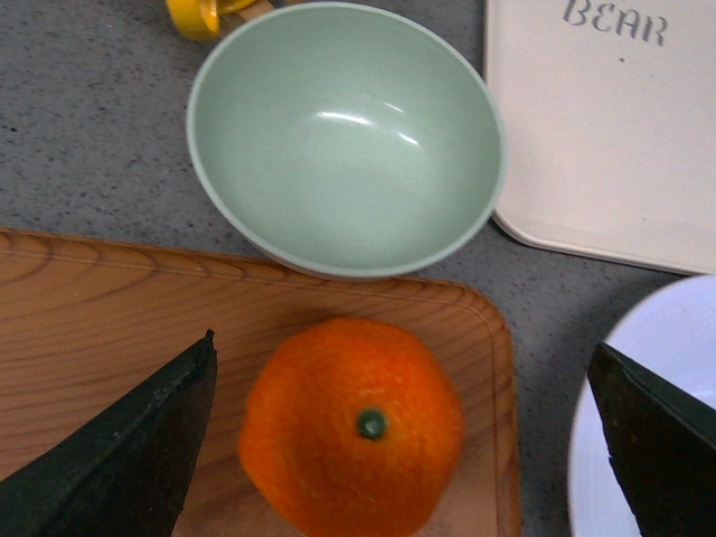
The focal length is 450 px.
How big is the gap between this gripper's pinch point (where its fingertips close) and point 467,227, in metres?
0.094

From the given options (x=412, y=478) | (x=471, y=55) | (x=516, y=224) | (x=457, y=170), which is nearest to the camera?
(x=412, y=478)

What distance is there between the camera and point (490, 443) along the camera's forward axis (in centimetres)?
19.7

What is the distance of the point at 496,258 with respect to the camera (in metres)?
0.243

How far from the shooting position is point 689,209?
0.276 meters

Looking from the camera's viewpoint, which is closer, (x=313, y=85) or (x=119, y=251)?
(x=119, y=251)

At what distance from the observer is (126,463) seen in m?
0.068

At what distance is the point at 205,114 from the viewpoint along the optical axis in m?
0.183

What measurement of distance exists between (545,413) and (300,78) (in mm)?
204

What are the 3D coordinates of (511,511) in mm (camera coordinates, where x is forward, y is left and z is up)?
(189, -66, -101)

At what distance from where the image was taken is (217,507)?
170 mm

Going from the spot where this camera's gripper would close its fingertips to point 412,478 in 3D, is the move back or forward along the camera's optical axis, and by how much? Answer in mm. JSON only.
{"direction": "forward", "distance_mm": 21}

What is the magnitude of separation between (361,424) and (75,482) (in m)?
0.075

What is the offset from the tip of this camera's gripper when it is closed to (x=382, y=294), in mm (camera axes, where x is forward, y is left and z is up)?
(109, -1, 9)

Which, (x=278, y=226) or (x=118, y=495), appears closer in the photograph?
(x=118, y=495)

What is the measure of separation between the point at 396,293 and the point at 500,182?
6.8 cm

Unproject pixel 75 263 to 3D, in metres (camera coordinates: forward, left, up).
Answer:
(0.192, 0.122, 0.005)

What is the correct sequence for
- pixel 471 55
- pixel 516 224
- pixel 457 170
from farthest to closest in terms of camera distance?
pixel 471 55
pixel 516 224
pixel 457 170

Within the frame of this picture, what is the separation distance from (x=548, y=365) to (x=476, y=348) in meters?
0.046

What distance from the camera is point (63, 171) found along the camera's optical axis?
0.215m

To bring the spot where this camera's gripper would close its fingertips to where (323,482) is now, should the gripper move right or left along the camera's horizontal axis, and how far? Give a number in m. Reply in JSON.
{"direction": "left", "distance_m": 0.019}

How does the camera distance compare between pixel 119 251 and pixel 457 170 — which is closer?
pixel 119 251

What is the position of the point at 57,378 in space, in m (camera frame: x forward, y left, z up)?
(0.176, 0.119, -0.041)

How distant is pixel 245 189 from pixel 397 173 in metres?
0.080

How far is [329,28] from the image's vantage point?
210mm

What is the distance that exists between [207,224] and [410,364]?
133 millimetres

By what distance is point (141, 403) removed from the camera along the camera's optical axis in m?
0.076
